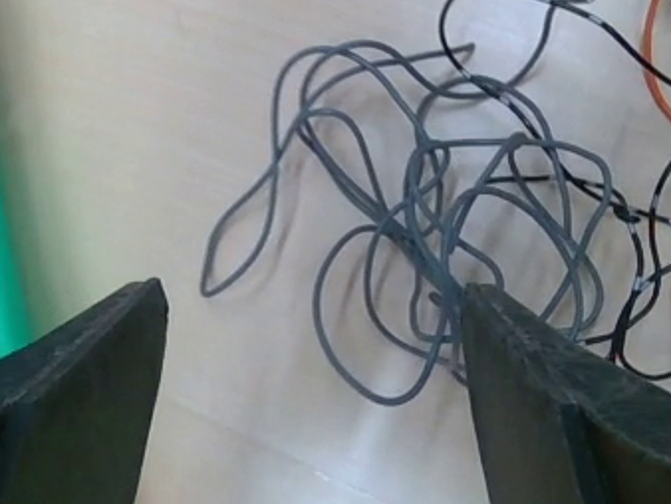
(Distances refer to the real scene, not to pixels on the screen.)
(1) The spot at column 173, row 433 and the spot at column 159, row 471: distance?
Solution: 12 mm
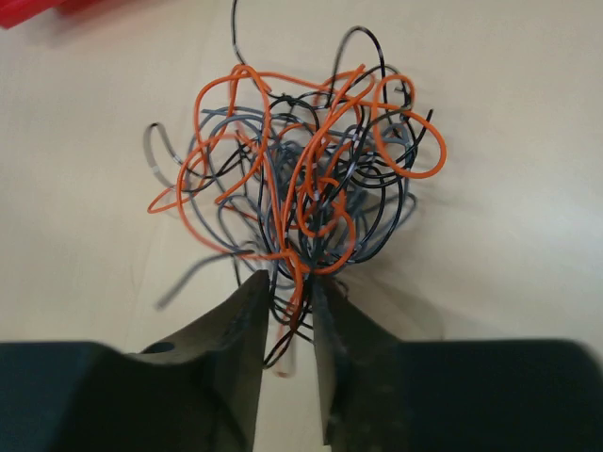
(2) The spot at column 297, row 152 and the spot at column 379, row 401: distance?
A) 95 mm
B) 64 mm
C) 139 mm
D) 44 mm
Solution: C
